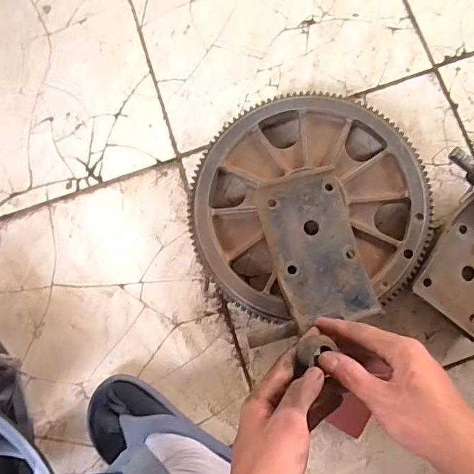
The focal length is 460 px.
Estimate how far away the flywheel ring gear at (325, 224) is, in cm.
62.5
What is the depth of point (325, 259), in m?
0.565
